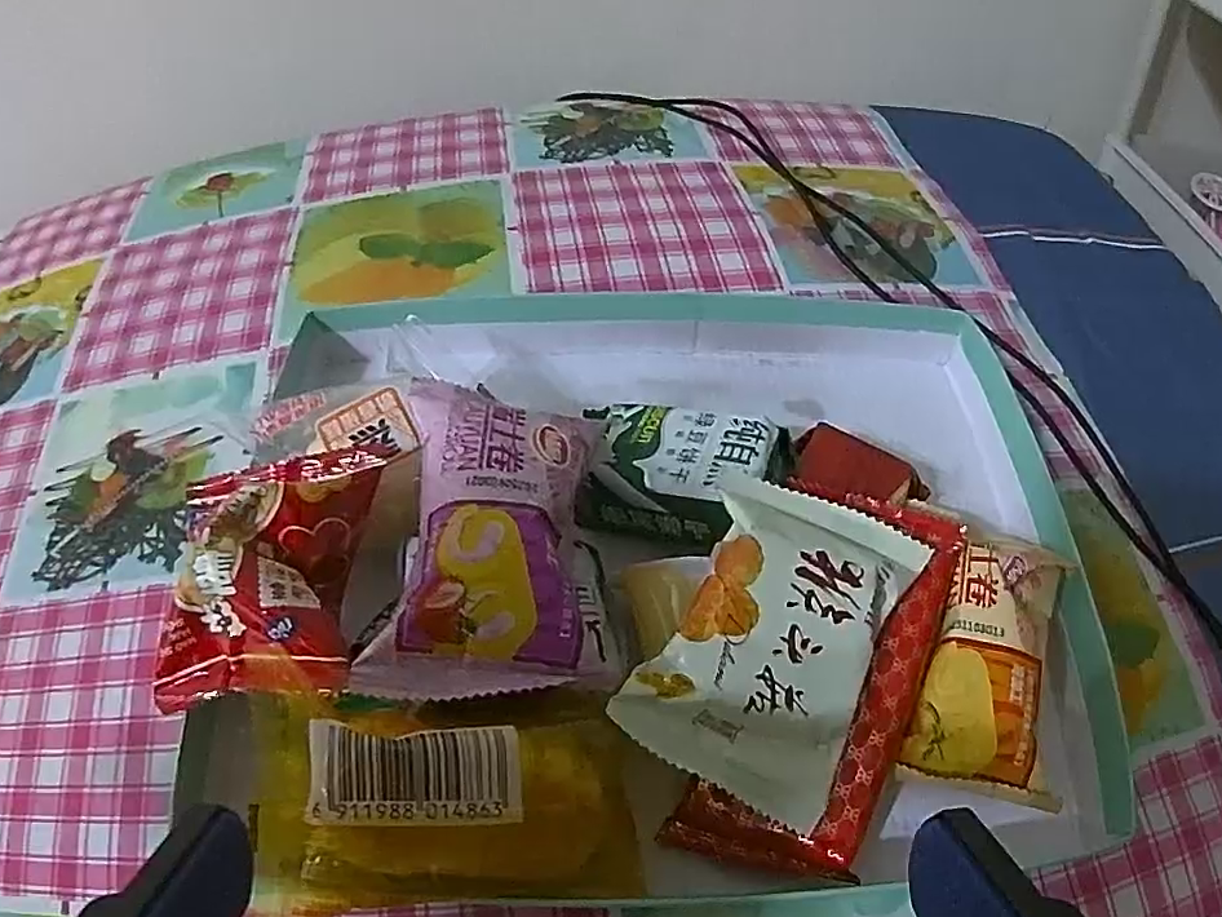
**Quick question, how long is the barcode in cm? No need to be exact. Tell me briefly.**
About 5 cm.

**I'm about to grab the barcode. How wide is it in cm? No need to be exact. Tell me briefly.**
Looks like 2 cm.

**Need depth of the shallow teal-rimmed white box from the camera. In cm, please. No need to be exact. Tell me briefly.**
Roughly 29 cm from the viewpoint.

